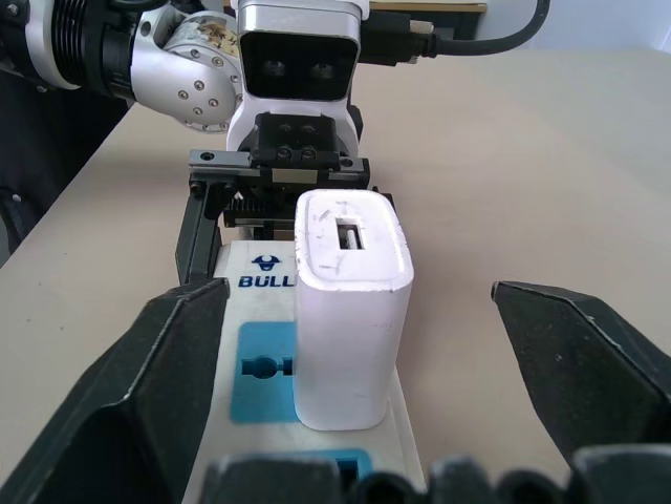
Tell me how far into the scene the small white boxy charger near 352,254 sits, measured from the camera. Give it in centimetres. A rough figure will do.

9 centimetres

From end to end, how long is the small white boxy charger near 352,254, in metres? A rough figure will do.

0.06 metres

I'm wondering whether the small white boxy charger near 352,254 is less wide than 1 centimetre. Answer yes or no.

no

